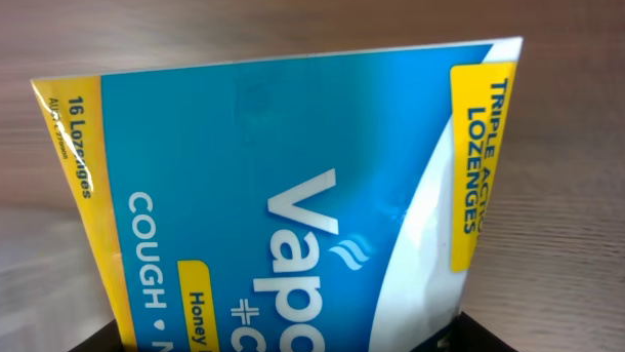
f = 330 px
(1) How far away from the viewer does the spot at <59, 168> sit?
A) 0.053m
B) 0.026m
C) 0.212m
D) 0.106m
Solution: C
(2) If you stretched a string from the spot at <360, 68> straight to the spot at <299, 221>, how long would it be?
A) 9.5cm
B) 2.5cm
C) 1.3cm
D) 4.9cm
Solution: B
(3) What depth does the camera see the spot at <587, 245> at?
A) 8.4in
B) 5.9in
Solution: B
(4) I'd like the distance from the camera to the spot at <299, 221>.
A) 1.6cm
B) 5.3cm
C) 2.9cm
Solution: B
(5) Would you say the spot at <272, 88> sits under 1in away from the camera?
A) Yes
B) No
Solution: B
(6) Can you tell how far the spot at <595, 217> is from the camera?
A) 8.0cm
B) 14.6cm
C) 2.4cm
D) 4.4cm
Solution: B
